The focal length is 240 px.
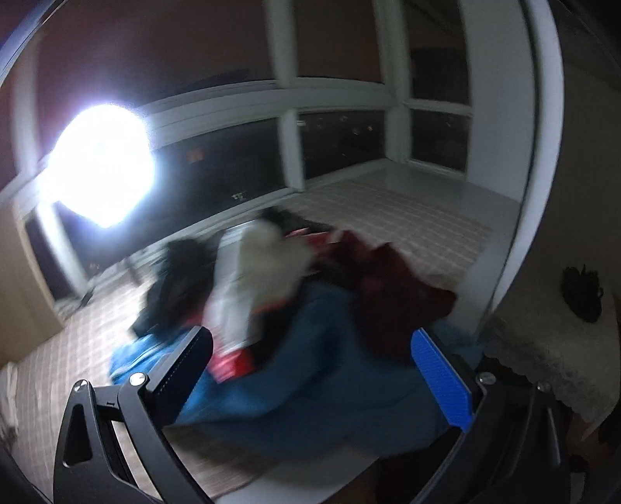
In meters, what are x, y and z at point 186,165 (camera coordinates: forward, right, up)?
(0.690, -0.413, 0.313)

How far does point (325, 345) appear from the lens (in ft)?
0.718

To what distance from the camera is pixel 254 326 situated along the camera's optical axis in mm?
203

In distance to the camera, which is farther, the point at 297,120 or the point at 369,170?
the point at 369,170

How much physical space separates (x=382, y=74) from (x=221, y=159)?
35.68 inches

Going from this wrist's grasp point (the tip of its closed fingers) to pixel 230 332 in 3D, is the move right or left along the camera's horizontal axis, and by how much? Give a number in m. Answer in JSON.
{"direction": "left", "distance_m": 0.071}

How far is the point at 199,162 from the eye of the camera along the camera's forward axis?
71.4 centimetres

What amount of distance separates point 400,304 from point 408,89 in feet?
4.006

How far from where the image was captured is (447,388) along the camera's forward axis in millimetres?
70

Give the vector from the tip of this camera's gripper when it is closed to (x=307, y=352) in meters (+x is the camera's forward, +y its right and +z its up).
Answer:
(0.078, -0.002, -0.050)

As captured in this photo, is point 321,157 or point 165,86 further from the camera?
point 321,157

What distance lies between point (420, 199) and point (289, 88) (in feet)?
2.060

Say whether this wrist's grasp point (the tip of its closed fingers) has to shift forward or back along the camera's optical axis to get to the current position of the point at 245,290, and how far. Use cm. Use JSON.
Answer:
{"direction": "forward", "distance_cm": 8.2}

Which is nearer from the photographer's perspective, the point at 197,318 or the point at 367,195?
the point at 197,318

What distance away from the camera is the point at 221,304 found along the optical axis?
0.210 meters

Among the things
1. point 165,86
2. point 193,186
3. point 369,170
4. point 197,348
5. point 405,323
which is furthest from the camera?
point 369,170

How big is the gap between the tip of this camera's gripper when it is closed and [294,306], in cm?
10.8

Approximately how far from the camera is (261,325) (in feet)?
0.684

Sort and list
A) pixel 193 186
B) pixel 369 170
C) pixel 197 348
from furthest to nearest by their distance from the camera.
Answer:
pixel 369 170
pixel 193 186
pixel 197 348

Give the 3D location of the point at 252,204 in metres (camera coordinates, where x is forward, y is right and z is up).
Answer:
(0.893, -0.218, 0.205)

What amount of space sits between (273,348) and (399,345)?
13.4 centimetres

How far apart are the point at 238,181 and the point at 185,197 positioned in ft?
0.687

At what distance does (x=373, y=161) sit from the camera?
1.132 m

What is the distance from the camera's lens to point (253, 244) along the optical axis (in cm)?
22.9

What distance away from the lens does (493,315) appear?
1.226 feet

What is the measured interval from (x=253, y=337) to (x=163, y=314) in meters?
0.173

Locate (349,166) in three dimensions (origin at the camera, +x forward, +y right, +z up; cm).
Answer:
(105.6, 19.0, 42.7)
